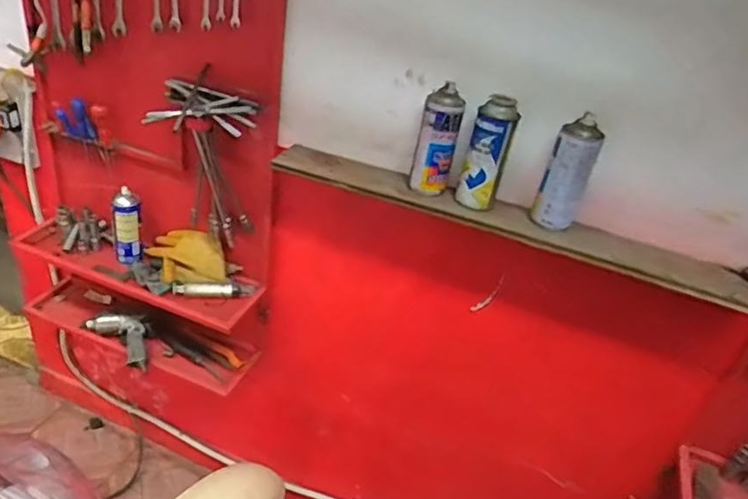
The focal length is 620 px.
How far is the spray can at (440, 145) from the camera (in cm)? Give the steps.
Edge pixels: (450, 81), (425, 195)
True size parallel to the image plane: about 19.4 cm
Size in the image = sqrt((450 - 425)^2 + (195 - 81)^2) = 117 px
Depth = focal length * true size / size in the image = 620 * 19.4 / 117 = 102.8 cm
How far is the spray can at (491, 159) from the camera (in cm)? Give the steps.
Edge pixels: (504, 94), (468, 208)
True size parallel to the image plane: about 19.4 cm
Size in the image = sqrt((504 - 468)^2 + (208 - 94)^2) = 120 px
Depth = focal length * true size / size in the image = 620 * 19.4 / 120 = 100.2 cm
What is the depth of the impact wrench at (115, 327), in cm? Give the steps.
Edge pixels: (87, 319), (146, 369)
True size parallel to the image plane: about 18.3 cm
Size in the image = sqrt((146 - 87)^2 + (369 - 319)^2) = 77 px
Depth = focal length * true size / size in the image = 620 * 18.3 / 77 = 147.4 cm
